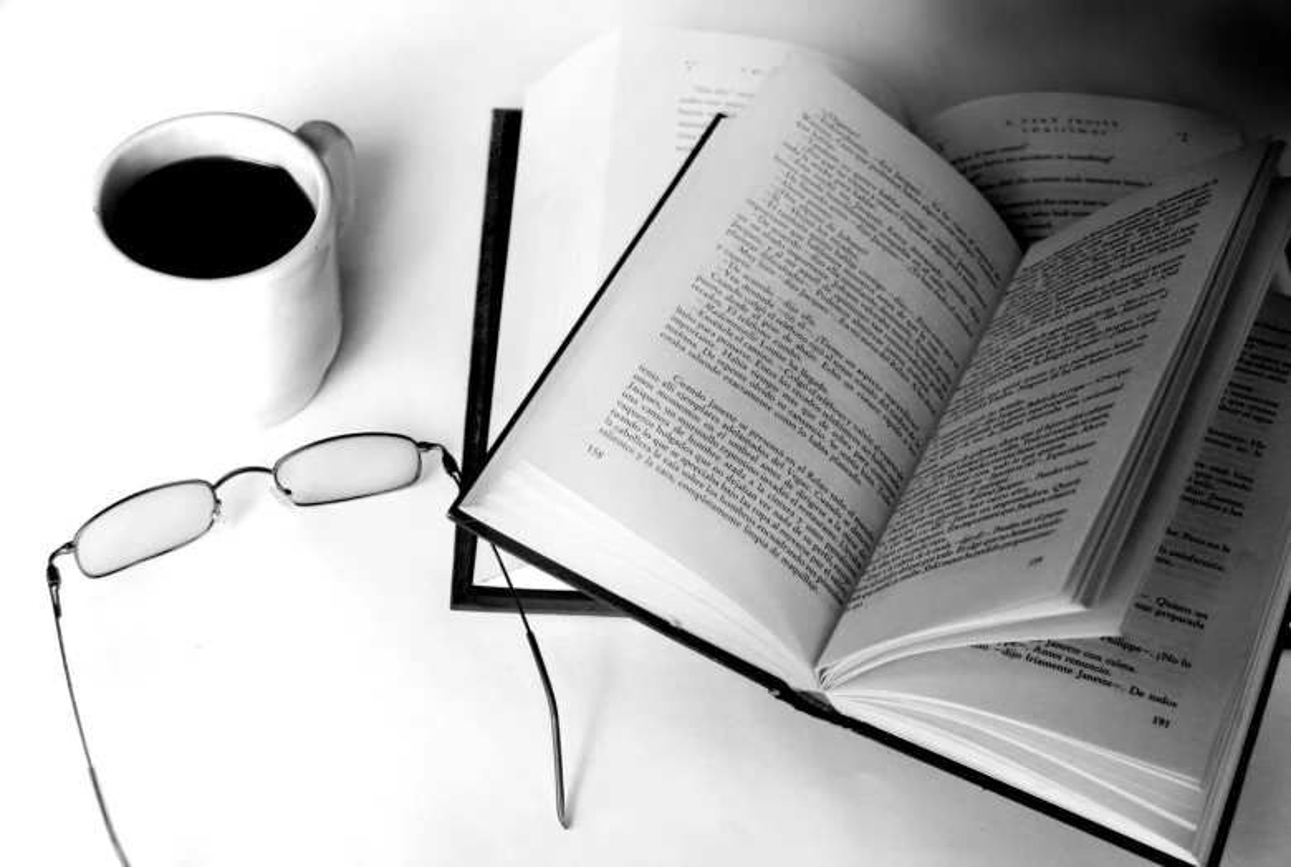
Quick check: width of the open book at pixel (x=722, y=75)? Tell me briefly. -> 0.251 meters wide.
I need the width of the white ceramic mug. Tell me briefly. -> Just about 0.094 meters.
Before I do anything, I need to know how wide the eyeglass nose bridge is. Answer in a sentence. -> My estimate is 0.020 meters.
